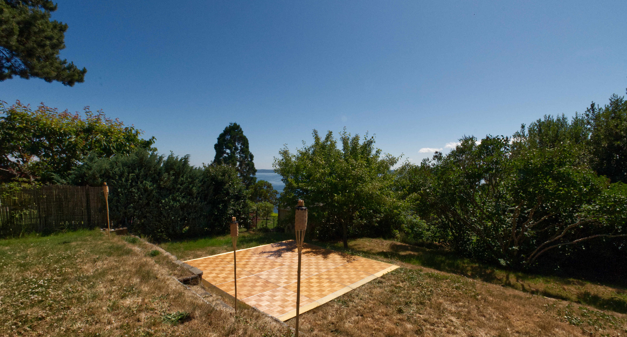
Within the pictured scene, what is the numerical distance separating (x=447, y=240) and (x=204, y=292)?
9.17 meters

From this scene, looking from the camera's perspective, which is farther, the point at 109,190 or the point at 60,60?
the point at 109,190

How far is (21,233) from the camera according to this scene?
659 cm

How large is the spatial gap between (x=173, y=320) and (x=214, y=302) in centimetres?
112

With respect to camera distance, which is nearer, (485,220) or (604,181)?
(604,181)

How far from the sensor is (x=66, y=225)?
7477 mm

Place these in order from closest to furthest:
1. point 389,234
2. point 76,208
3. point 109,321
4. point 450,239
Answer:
point 109,321 → point 76,208 → point 450,239 → point 389,234

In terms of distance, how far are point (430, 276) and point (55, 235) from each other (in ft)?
33.3

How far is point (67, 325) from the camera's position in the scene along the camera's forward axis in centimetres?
257

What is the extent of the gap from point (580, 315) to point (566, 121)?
1631 centimetres

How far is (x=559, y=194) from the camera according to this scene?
19.7ft

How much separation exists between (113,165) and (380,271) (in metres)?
9.36

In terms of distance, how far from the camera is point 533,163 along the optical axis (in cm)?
641

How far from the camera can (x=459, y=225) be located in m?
9.18

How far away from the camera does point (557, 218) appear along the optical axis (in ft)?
25.5

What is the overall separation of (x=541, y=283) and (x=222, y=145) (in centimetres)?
3055

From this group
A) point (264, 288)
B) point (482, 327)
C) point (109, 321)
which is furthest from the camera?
point (264, 288)

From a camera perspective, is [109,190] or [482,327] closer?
[482,327]

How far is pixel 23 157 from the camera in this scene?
8102mm

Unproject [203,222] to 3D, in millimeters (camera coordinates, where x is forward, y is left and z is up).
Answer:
(10508, 4733, -2305)

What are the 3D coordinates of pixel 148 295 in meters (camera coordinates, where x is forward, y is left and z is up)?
(3.52, 2.37, -1.83)

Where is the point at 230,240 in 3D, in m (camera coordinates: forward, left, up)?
(9.72, 3.27, -2.86)

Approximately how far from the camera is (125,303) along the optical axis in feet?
10.5
